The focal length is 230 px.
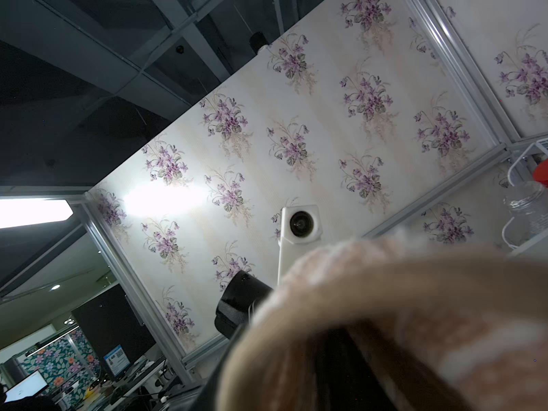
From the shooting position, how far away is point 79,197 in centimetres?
67.4

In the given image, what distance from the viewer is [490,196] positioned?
0.555 m

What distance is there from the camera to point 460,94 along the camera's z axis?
542 millimetres

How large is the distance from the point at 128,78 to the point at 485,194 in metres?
2.650

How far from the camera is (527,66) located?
1.408 feet

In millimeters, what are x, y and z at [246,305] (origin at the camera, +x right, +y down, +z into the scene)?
(-30, 104, 260)

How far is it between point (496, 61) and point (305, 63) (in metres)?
0.418

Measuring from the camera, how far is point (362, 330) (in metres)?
0.093

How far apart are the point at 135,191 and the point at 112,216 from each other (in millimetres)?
100

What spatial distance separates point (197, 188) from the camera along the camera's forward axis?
25.55 inches

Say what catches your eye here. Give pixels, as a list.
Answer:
- blurred cloth (418, 302)

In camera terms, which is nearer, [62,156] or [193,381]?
[193,381]

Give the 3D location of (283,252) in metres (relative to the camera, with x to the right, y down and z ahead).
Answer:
(0.009, 0.039, 0.206)

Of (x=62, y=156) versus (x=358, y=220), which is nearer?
(x=358, y=220)

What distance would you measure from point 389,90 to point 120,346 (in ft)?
3.320

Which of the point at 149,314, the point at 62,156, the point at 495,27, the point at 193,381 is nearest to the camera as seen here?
the point at 193,381

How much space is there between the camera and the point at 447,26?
1.672 ft

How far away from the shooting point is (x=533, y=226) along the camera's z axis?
0.378m
